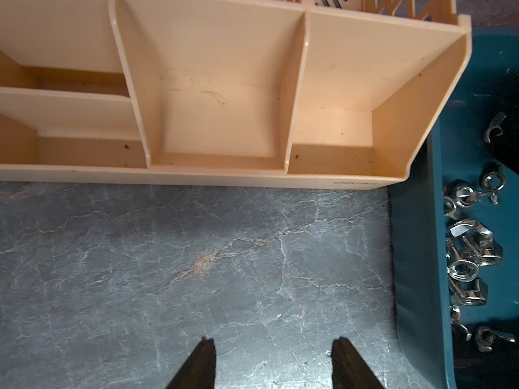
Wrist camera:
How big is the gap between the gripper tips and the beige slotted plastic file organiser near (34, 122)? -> ~18.4 cm
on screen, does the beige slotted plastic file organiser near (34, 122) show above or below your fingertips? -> above
